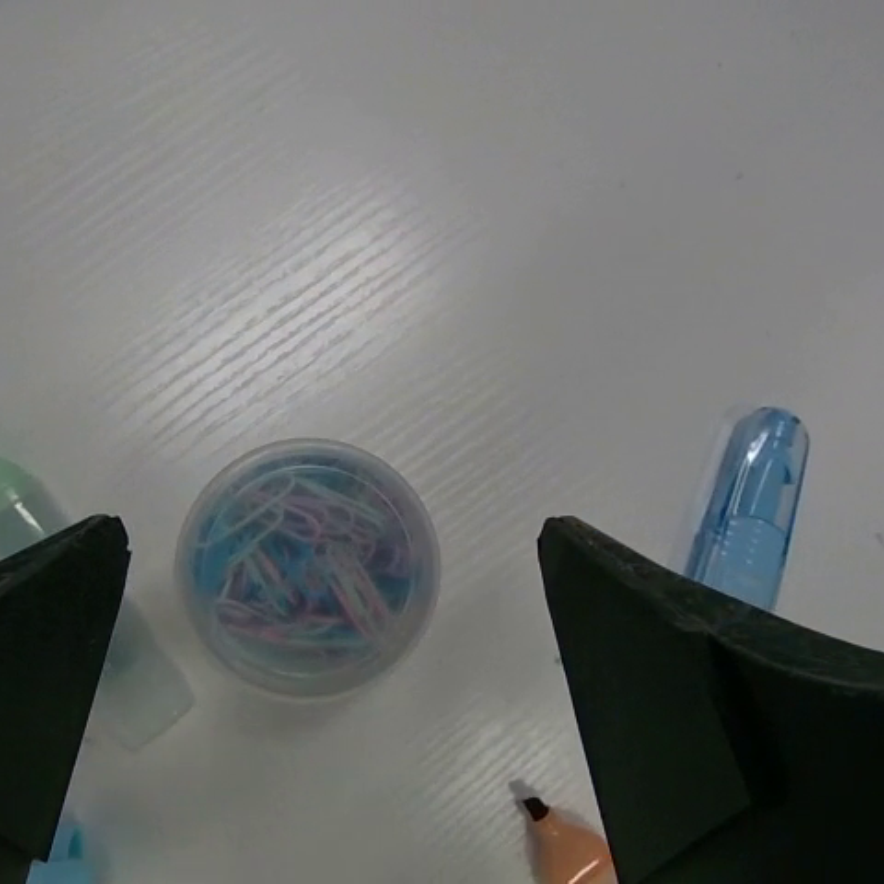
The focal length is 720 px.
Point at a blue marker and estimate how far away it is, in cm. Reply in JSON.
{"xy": [744, 533], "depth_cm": 20.9}
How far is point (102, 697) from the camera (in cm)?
19.3
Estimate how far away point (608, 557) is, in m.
0.115
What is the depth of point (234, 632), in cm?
15.8
